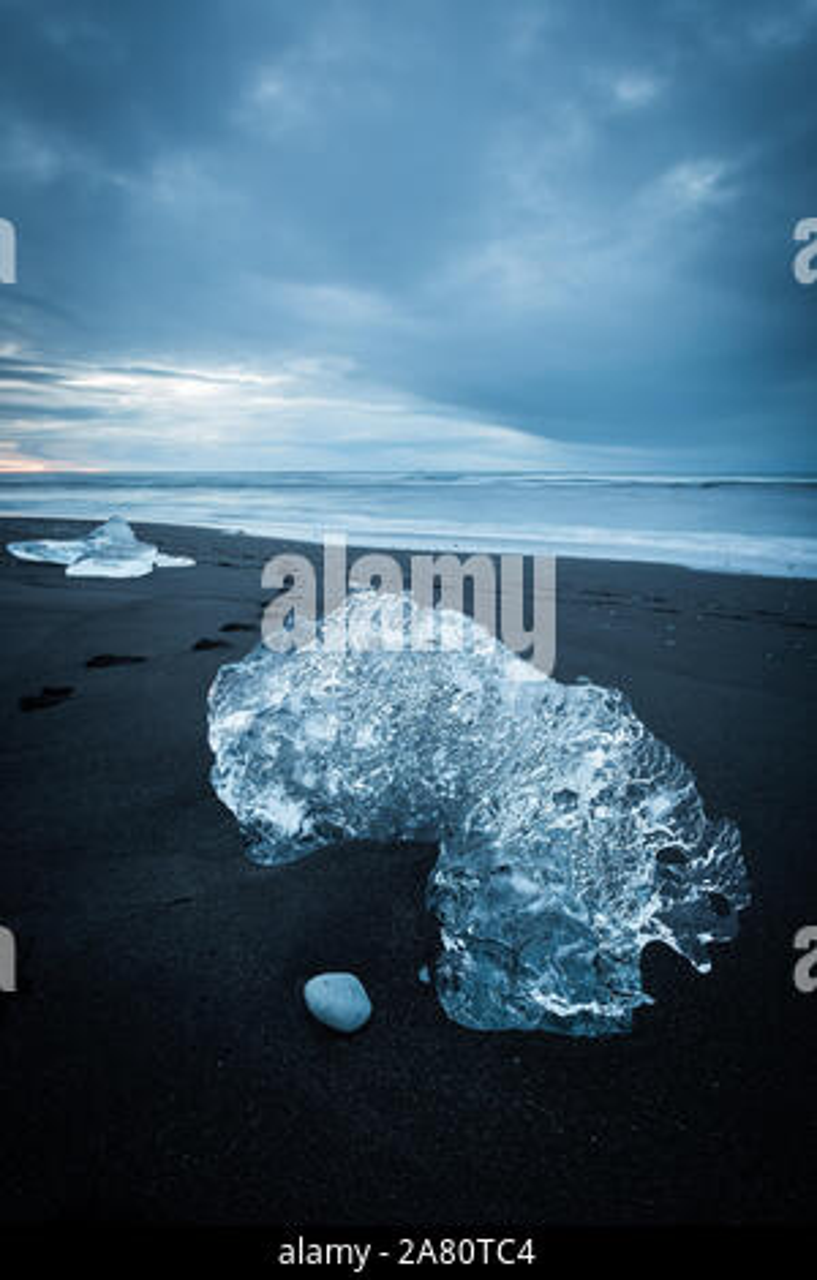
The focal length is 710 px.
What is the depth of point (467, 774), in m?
0.905
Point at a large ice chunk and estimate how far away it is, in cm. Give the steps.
Position in the image: (488, 804)
Opposite edges: (238, 663), (706, 951)
Size in the image = sqrt((706 - 238)^2 + (951 - 663)^2) = 550 px
Real size ≈ 68.0 cm
Distance = focal length * real size / size in the image = 710 * 68.0 / 550 = 87.8 cm
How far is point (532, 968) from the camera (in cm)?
72.8
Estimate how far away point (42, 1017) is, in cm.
70.4
